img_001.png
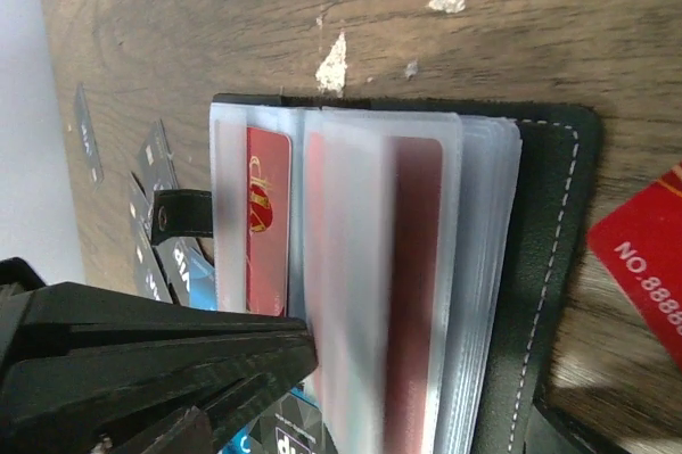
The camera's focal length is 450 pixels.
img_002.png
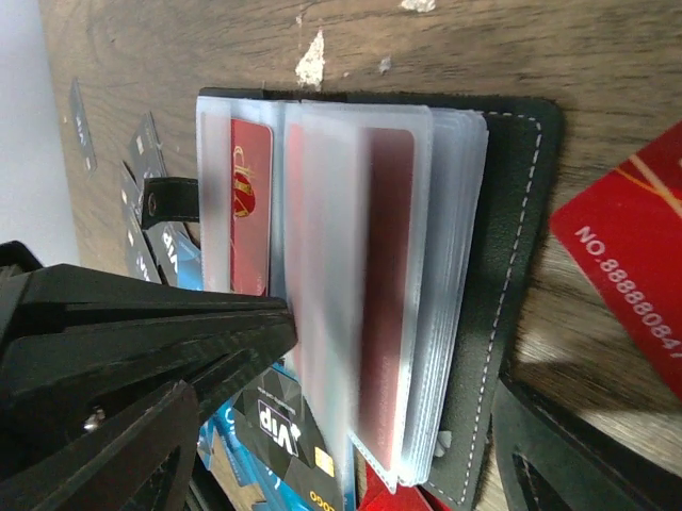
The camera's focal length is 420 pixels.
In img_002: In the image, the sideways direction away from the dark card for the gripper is right.
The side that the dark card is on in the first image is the left.
